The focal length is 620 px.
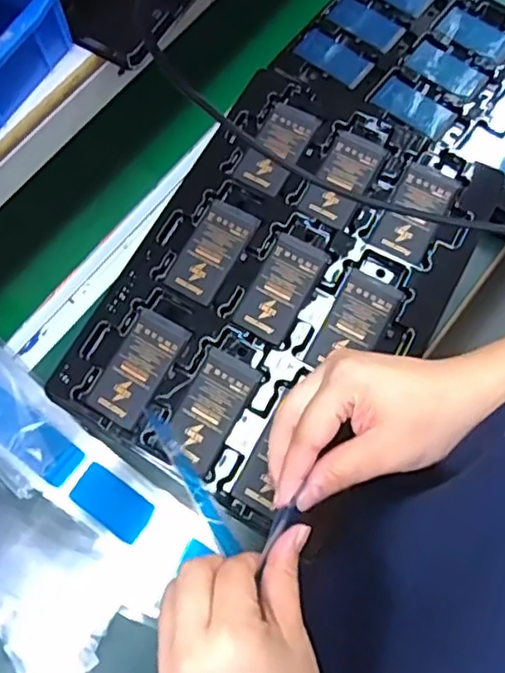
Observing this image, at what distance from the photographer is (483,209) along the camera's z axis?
0.62 meters

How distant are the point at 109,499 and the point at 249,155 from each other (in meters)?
0.33

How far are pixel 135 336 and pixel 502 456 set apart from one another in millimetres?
275

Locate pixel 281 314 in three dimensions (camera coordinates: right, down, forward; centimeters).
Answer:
(2.1, -1.8, 46.6)

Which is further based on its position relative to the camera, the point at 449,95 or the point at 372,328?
the point at 449,95

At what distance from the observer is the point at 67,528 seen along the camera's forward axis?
56.8 cm

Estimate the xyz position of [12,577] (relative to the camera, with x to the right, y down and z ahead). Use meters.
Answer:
(-0.215, 0.214, 0.559)

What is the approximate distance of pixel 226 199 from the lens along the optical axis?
0.49m

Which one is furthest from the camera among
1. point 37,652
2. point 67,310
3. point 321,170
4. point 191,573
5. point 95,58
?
point 67,310

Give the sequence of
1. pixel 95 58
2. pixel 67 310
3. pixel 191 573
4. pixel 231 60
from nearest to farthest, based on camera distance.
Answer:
pixel 191 573, pixel 95 58, pixel 67 310, pixel 231 60

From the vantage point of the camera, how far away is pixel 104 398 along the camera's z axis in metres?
0.45

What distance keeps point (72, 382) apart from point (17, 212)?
0.895 ft

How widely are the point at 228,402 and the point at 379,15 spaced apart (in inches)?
19.71

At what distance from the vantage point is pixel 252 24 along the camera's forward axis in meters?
0.72

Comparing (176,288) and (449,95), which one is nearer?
(176,288)

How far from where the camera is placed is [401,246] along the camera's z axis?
48.2 centimetres

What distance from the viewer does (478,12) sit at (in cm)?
68.0

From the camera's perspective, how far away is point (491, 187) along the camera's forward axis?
60.6 cm

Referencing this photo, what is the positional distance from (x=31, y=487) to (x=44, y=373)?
4.23 inches

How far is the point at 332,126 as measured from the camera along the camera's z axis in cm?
50.5

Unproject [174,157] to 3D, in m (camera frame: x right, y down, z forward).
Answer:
(-0.085, -0.194, 0.650)

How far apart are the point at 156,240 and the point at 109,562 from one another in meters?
0.29

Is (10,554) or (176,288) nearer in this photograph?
(176,288)
